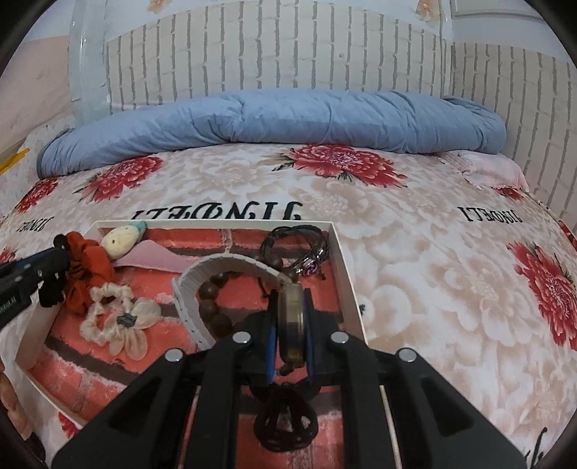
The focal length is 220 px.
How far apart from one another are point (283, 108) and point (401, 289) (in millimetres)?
559

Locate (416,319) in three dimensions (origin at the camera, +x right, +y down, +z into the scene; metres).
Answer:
(0.120, 0.078, 0.175)

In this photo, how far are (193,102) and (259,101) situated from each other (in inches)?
8.41

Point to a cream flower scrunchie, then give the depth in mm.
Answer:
[119, 321], 138 mm

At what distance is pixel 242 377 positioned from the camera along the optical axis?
0.063 metres

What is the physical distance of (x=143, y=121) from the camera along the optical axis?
52.3 centimetres

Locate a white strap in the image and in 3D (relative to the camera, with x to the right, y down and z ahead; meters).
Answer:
(223, 261), at (-0.035, 0.013, 0.116)

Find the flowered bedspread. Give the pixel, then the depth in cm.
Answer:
(432, 288), 19.9 cm

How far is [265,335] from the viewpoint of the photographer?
0.263ft

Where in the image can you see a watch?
[290, 321]

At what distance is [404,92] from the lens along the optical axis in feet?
1.977

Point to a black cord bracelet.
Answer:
(299, 245)

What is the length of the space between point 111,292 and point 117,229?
0.289 feet

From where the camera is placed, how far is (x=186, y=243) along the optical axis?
9.85 inches

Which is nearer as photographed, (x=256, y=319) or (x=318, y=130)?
(x=256, y=319)

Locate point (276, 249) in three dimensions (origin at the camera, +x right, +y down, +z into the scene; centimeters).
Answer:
(-1.4, 1.4, 25.1)

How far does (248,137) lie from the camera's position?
564 millimetres

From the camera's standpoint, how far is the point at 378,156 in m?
0.542

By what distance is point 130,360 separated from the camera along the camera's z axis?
5.20 inches

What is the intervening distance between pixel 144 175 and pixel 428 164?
77.1cm

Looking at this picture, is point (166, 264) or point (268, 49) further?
point (268, 49)

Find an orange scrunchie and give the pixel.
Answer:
(90, 263)
